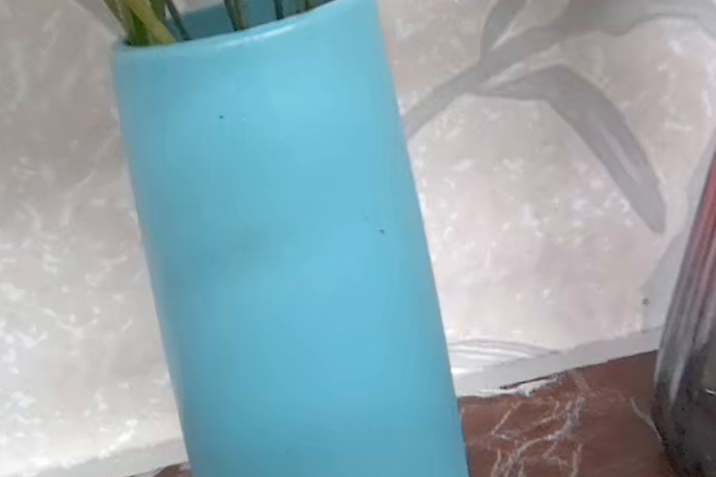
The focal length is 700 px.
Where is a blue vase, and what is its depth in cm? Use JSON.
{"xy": [297, 358], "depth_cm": 19.0}
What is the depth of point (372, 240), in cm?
18.7
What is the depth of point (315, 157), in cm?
17.5
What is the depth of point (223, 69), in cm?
16.5
